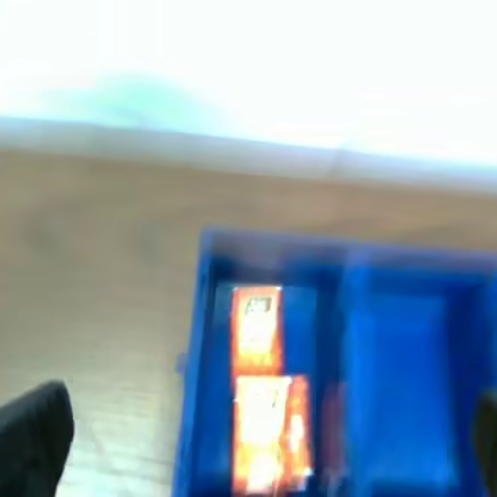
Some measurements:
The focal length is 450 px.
### Which way should the end effector shift to line up with the orange packets located at (256, 329), left or right?
To center on the orange packets located at (256, 329), the arm must translate left.

### Measured only along the gripper's pointing direction, how far away from the fingertips is the orange packets located at (256, 329)?
Along the tool axis, the orange packets located at (256, 329) sits beyond the tool tip by 192 mm.

